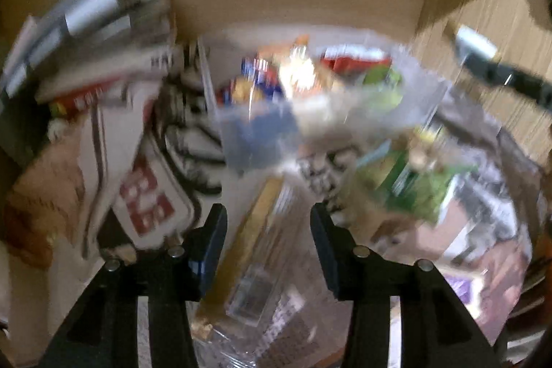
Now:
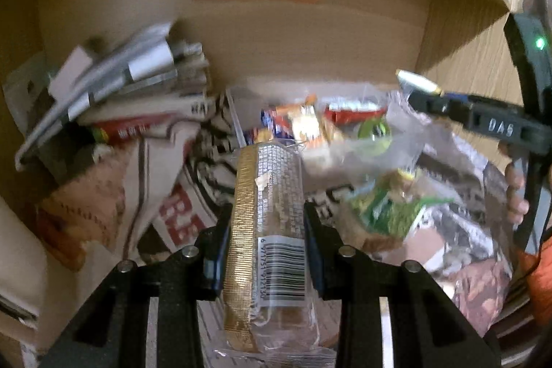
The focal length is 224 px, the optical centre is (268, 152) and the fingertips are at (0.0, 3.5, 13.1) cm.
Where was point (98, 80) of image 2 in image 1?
[34, 42]
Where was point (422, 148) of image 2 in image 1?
[438, 104]
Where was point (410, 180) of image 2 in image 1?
[429, 143]
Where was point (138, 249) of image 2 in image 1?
[98, 240]
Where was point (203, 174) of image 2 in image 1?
[172, 142]
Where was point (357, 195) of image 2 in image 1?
[367, 163]
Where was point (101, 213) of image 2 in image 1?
[63, 201]
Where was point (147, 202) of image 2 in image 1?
[106, 183]
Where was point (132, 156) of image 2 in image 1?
[84, 128]
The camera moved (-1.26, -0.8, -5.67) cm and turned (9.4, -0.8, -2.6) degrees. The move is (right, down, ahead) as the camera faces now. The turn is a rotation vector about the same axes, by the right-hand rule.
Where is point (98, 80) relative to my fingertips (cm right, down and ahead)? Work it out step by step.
Same point in image 1: (34, 42)
Lens distortion: too large to triangulate
Estimated depth: about 14.3 cm
Right of the camera: about -14.5 cm
Down from the camera: about -6.2 cm
From the fingertips = (right, down, depth) - fingertips = (-14.5, -6.2, 14.3) - (0.0, 3.5, 13.1) = (-14.5, -9.7, 1.2) cm
Between the fingers? no
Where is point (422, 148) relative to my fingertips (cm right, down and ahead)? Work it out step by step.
Same point in image 1: (438, 104)
Lens distortion: too large to triangulate
Estimated depth: about 26.9 cm
Right of the camera: about 22.4 cm
Down from the camera: about -0.6 cm
From the fingertips = (right, down, depth) - fingertips = (22.4, -0.6, 26.9) - (0.0, 3.5, 13.1) = (22.4, -4.1, 13.8) cm
Between the fingers? no
